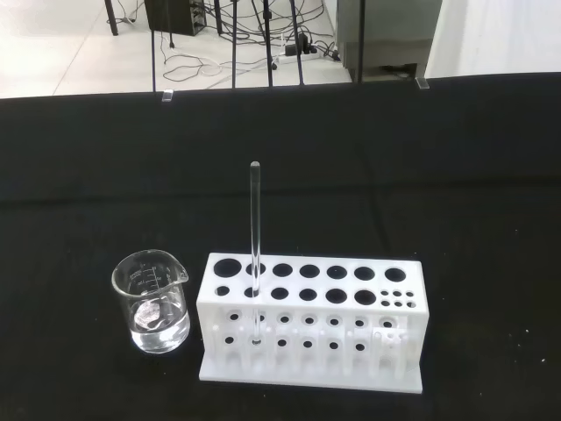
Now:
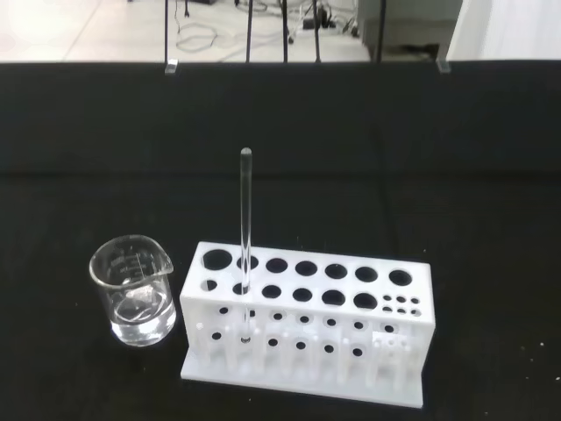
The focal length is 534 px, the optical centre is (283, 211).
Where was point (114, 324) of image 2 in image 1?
[134, 333]
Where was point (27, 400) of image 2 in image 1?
[57, 408]
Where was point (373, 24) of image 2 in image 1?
[353, 48]
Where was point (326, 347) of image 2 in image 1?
[331, 344]
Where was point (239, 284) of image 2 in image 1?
[250, 288]
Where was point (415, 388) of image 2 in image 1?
[415, 376]
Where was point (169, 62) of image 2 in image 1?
[165, 91]
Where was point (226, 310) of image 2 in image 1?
[237, 316]
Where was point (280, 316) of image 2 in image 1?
[286, 319]
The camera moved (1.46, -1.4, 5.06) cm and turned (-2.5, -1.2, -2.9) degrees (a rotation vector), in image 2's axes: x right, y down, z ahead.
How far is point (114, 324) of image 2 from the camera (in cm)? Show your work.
In image 1: (134, 333)
Lens distortion: small
Without the rotation = (134, 333) rotated by (2.5, 1.2, 2.9) degrees = (142, 301)
Shift in x = 142 - 114 = 28 px
Pixels from centre = 142 - 283 = -141 px
Depth = (focal length × move right - pixels from centre × move ahead) / shift = (534 × 1.46 - (-141) × 5.06) / 28 = (779.64 - (-713.46)) / 28 = 1493.1 / 28 = 53.3 cm
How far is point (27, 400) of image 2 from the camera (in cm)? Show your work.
In image 1: (57, 408)
Lens distortion: small
Without the rotation = (57, 408) rotated by (2.5, 1.2, 2.9) degrees = (64, 369)
Shift in x = 64 - 27 = 37 px
Pixels from centre = 64 - 283 = -219 px
Depth = (focal length × move right - pixels from centre × move ahead) / shift = (534 × 1.46 - (-219) × 5.06) / 37 = (779.64 - (-1108.14)) / 37 = 1887.78 / 37 = 51.0 cm
